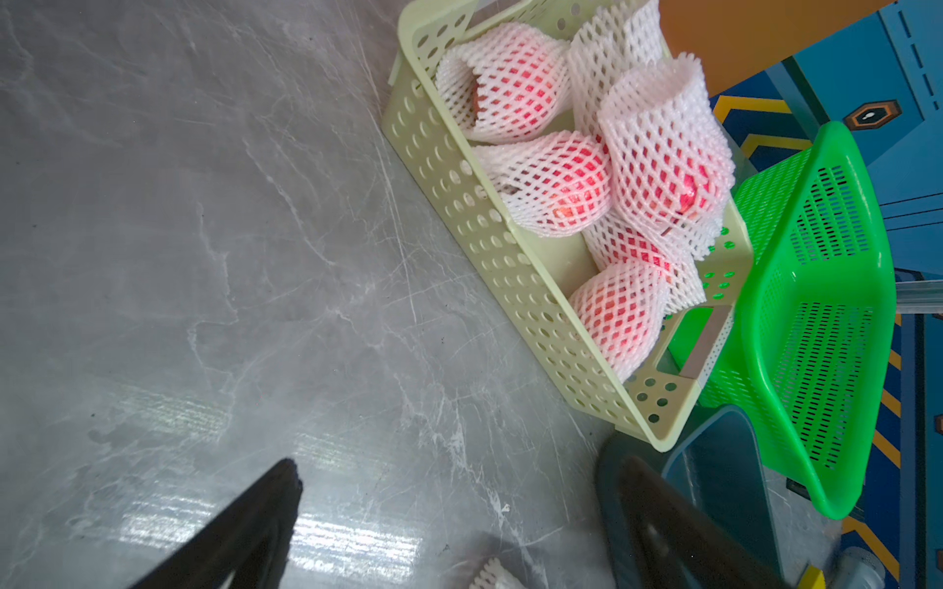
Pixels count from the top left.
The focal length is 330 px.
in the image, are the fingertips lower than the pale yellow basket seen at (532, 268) Yes.
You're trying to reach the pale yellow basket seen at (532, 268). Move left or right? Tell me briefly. right
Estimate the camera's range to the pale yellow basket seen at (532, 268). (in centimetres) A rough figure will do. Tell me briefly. 20 cm or so.
